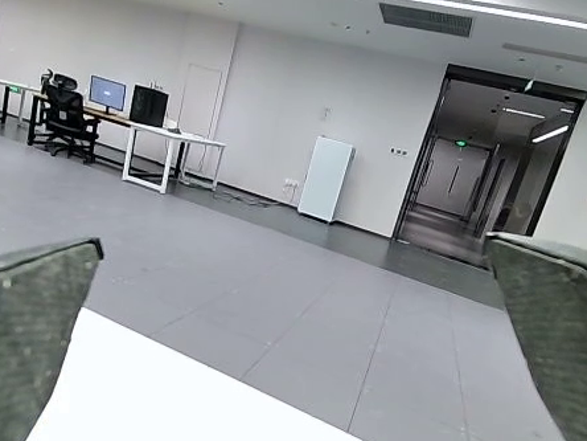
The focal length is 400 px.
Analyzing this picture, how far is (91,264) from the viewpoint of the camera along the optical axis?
3.70 inches

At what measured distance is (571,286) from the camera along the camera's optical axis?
64mm

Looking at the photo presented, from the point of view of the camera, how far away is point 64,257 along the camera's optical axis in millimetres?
84

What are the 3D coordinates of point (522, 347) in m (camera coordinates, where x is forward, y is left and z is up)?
(0.080, -0.048, -0.026)

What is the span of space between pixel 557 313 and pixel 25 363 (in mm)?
94

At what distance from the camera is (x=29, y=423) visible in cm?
7.3

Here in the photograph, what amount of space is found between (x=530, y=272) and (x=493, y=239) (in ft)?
0.049

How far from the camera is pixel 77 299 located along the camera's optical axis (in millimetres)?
88

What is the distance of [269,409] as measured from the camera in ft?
1.486

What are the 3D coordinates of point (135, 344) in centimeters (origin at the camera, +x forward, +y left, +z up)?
(51.7, 20.0, -15.9)

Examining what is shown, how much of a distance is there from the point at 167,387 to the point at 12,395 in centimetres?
42.8

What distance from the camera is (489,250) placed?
0.090 metres

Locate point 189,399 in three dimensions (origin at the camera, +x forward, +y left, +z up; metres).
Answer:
(0.443, 0.114, -0.197)

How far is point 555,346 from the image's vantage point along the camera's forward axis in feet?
0.230

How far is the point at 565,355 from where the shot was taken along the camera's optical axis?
0.068 m
